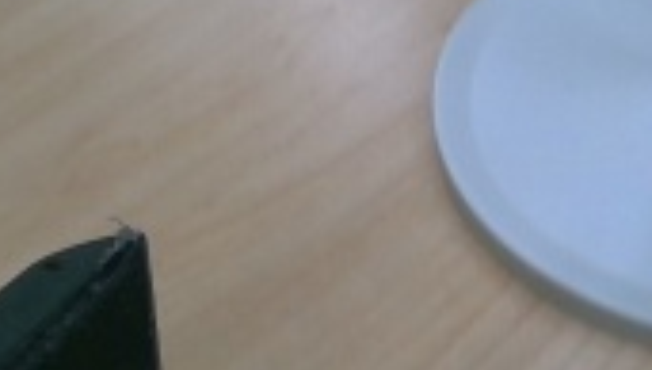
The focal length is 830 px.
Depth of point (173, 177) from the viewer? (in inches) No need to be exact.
12 in
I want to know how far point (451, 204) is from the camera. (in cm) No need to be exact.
26 cm
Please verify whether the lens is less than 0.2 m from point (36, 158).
Nope
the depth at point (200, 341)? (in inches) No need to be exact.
10 in
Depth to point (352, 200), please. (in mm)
273 mm
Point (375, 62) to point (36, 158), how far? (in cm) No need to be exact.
13 cm
